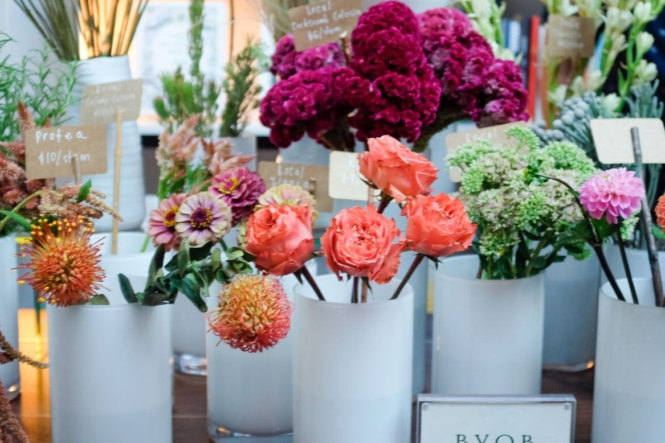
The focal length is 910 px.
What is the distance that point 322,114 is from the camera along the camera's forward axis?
1.06 meters

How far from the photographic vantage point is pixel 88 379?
0.79 metres

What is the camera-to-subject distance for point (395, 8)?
99 cm

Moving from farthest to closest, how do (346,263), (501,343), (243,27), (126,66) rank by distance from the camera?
(243,27) > (126,66) > (501,343) > (346,263)

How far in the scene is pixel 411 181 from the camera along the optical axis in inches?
30.1

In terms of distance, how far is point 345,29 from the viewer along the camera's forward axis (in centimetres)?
107

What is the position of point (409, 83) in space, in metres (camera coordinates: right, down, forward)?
(0.08, -0.15, 0.99)

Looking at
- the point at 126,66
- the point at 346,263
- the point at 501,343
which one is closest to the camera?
the point at 346,263

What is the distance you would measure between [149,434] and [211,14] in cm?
203

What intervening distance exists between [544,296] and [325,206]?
277 millimetres

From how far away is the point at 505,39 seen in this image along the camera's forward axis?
8.16 ft

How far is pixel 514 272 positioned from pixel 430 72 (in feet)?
0.83

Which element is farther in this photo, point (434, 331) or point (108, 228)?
point (108, 228)

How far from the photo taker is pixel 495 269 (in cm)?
93

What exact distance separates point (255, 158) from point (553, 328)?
440 mm

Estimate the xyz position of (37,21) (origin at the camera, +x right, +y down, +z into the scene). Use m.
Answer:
(-0.40, -0.27, 1.26)

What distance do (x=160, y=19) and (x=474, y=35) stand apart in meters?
1.77

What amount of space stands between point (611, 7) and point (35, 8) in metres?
0.81

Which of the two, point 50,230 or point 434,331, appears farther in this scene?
point 434,331

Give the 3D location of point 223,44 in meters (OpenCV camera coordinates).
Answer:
(-0.32, -0.53, 2.74)

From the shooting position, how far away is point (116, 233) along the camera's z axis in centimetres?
97

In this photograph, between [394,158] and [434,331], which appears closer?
[394,158]

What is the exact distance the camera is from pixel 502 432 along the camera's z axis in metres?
0.80
